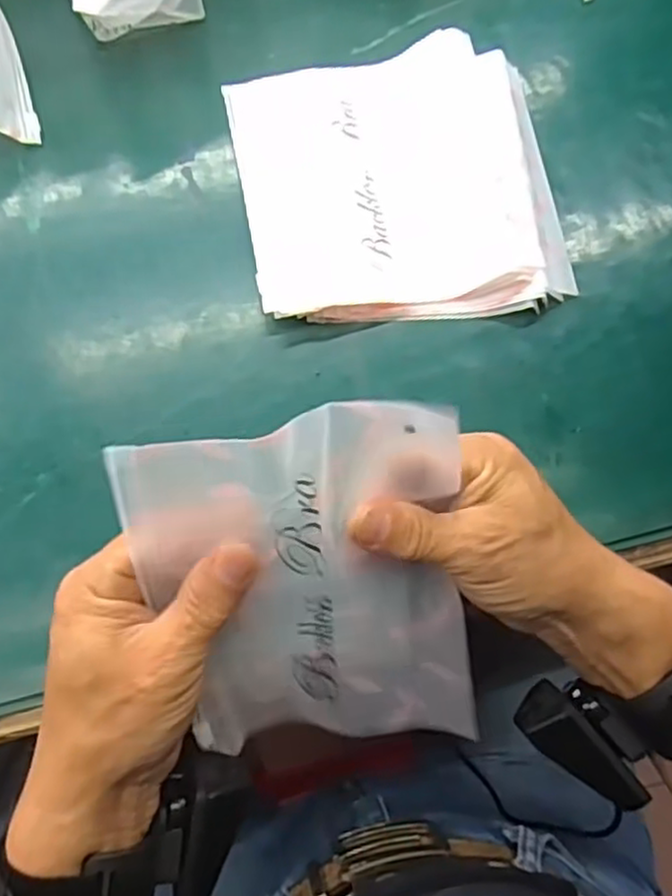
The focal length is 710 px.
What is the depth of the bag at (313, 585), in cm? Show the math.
Endpoints: (110, 489), (459, 489)
True span: about 16.0 cm
Span in pixels = 459 - 110 = 349 px
Depth = focal length * true span / span in pixels = 710 * 16.0 / 349 = 32.6 cm
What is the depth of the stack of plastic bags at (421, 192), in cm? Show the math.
Endpoints: (250, 231), (541, 156)
True span: about 19.8 cm
Span in pixels = sqrt((541 - 250)^2 + (231 - 156)^2) = 301 px
Depth = focal length * true span / span in pixels = 710 * 19.8 / 301 = 46.7 cm
